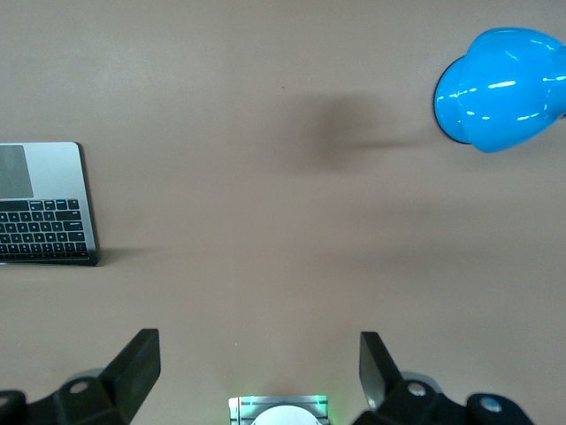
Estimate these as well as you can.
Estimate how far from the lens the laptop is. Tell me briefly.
56.0 centimetres.
